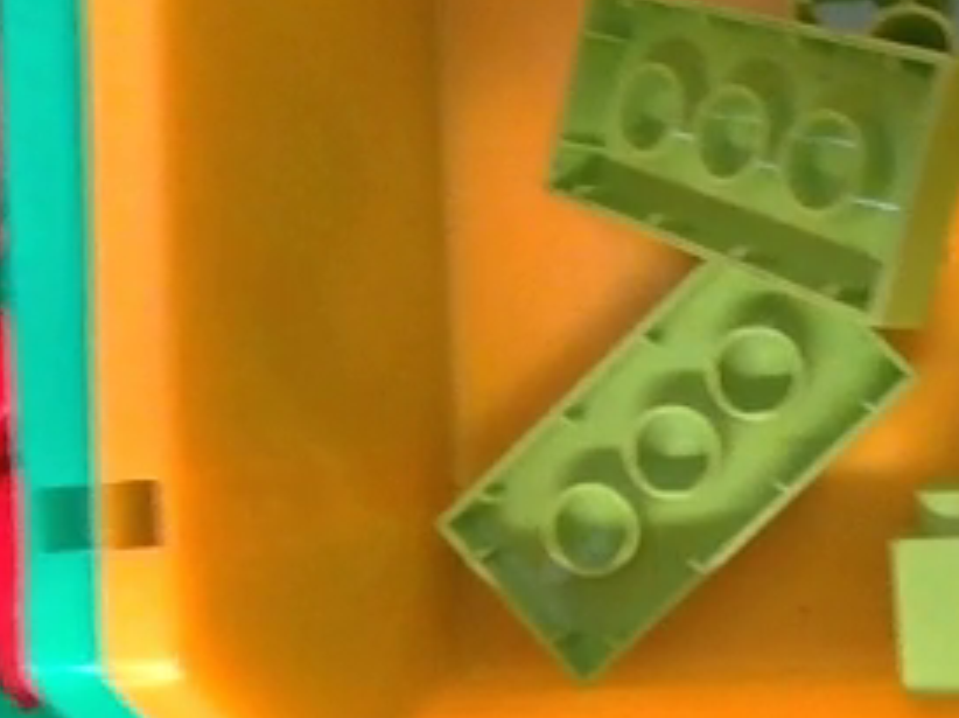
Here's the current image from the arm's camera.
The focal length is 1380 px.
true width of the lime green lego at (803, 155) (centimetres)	3.1
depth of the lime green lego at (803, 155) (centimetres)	17.3
